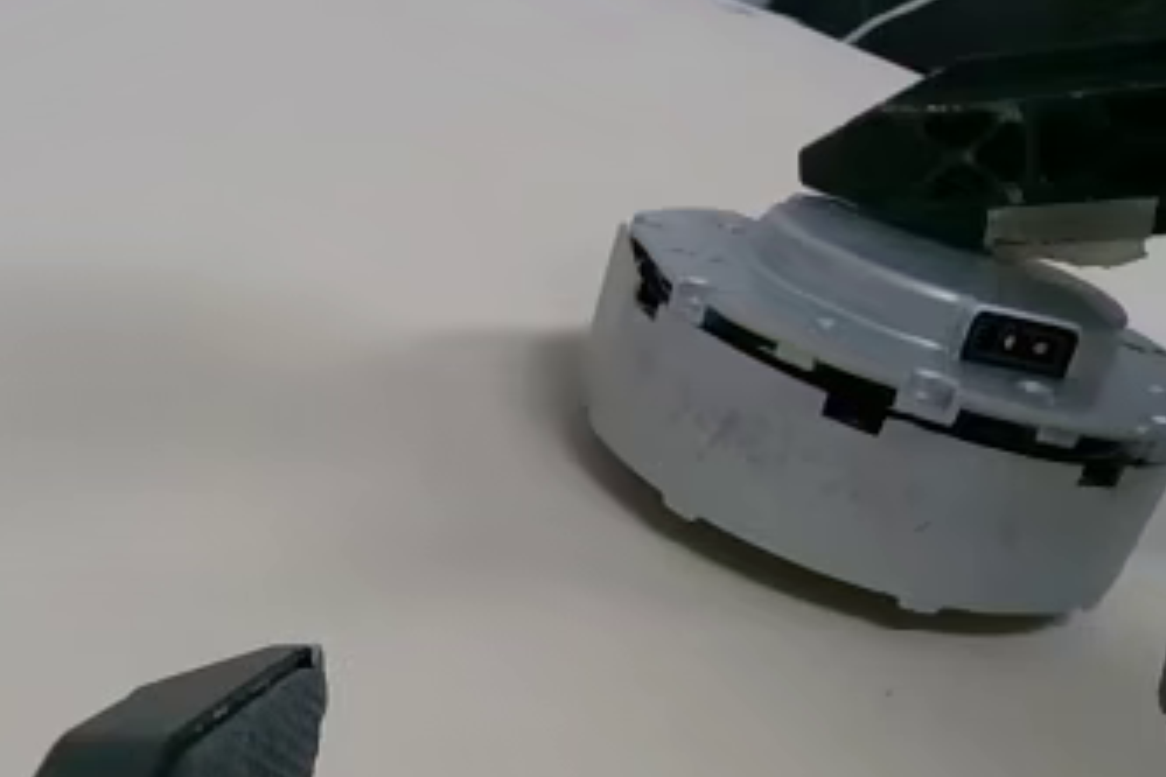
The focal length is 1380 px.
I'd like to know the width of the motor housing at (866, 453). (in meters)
Maybe 0.051 meters.

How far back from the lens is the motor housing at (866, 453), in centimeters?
The motor housing at (866, 453) sits about 19.4 centimeters away.

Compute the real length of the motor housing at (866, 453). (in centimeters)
Maybe 9.1 centimeters.

